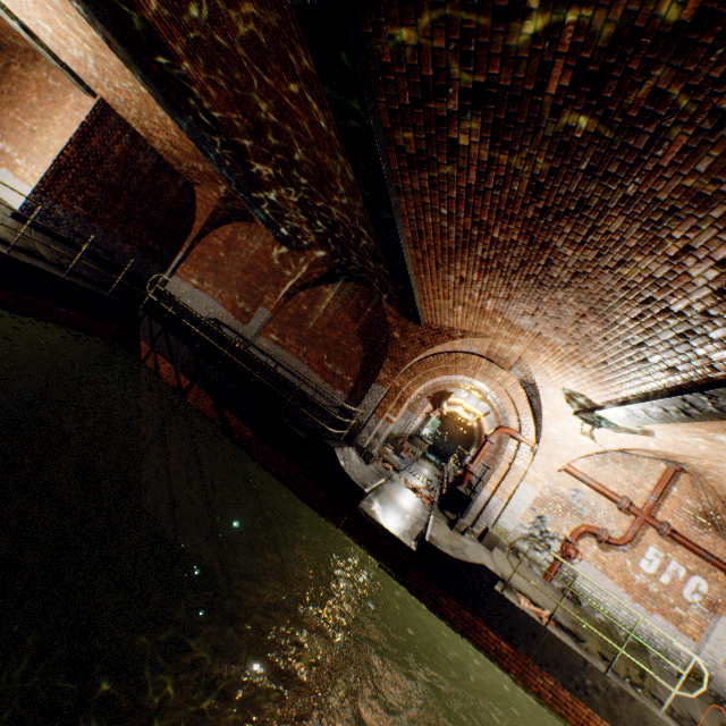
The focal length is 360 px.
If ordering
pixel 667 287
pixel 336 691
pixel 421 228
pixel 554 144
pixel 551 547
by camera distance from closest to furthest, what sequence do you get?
1. pixel 554 144
2. pixel 667 287
3. pixel 421 228
4. pixel 336 691
5. pixel 551 547

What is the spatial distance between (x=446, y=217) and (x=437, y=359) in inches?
259

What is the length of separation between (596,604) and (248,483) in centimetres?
936

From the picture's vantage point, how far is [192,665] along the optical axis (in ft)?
25.2

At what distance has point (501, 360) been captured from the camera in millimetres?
10305

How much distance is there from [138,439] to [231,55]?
9756 mm

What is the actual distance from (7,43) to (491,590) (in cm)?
2017

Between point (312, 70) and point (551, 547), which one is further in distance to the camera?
point (551, 547)

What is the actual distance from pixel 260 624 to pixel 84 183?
506 inches

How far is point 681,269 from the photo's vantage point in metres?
3.49

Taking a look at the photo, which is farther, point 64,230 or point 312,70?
point 64,230

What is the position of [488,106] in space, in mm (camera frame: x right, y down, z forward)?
(1082, -2219, 3135)

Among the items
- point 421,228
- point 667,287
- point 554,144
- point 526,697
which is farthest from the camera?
point 526,697

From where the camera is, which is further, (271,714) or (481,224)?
(271,714)

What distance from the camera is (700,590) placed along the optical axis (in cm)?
877

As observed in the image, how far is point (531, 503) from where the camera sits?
995 cm

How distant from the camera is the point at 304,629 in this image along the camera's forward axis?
342 inches

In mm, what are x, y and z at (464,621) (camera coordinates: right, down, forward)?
(2185, 5554, 7812)

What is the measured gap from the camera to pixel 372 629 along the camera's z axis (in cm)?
819

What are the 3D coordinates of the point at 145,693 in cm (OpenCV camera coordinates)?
(-409, 623, 684)

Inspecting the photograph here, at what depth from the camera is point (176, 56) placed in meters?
5.60

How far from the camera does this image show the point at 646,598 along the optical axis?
897cm

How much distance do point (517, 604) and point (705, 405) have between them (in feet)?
18.4
